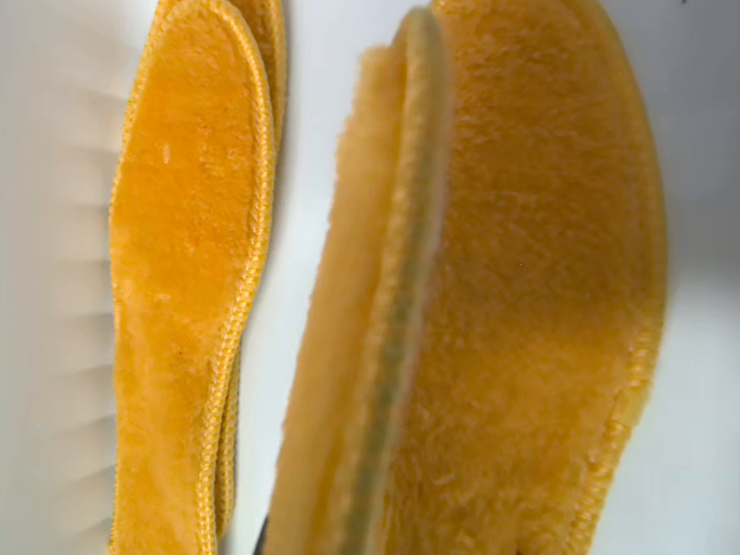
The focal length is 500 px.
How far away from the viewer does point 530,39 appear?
0.13 meters

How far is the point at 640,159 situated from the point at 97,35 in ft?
0.64

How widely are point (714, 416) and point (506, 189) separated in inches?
2.62

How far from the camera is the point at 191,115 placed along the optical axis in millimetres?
174

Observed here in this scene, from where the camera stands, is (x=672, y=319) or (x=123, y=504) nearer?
(x=672, y=319)

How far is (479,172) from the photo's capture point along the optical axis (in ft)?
0.45

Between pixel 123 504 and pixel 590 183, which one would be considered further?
pixel 123 504

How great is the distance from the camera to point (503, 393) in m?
0.14

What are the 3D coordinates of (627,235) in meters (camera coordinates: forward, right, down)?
(0.129, 0.060, -0.010)

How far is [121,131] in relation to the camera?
199mm

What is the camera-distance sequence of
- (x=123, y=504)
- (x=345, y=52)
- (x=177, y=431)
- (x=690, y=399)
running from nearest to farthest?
(x=690, y=399)
(x=345, y=52)
(x=177, y=431)
(x=123, y=504)

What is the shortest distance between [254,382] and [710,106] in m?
0.16

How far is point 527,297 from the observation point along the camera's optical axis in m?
0.14

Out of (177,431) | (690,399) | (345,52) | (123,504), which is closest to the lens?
(690,399)

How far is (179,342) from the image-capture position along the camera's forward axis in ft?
0.60

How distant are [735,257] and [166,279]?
16.9cm

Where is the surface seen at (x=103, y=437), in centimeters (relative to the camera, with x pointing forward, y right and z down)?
(20.8, -11.9, 6.7)

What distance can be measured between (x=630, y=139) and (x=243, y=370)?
0.480ft

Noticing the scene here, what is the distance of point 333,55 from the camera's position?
16.6 centimetres

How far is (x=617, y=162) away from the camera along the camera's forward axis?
5.08 inches

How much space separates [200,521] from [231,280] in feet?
0.30

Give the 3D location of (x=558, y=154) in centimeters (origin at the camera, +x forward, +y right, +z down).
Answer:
(13.3, 4.6, -2.9)

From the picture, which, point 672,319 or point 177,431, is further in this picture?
point 177,431
